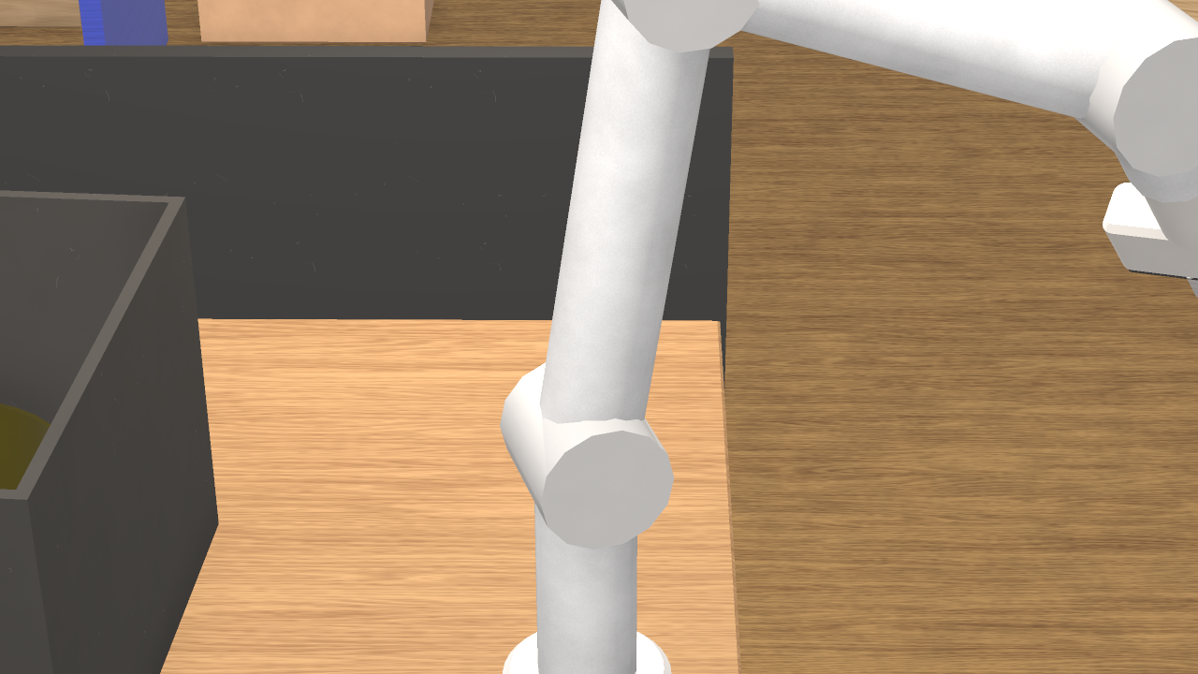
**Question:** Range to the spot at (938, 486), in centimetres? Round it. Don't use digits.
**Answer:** Three hundred seven centimetres

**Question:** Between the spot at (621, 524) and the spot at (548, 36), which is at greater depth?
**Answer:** The spot at (548, 36)

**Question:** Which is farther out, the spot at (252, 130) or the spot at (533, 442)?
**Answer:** The spot at (252, 130)

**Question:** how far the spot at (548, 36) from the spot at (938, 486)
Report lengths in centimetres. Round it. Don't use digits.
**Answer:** One hundred fifty-eight centimetres

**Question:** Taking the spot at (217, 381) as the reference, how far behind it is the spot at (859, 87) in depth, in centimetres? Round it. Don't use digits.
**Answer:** Two hundred fifty-nine centimetres

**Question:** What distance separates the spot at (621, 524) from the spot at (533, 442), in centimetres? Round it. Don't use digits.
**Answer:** Six centimetres

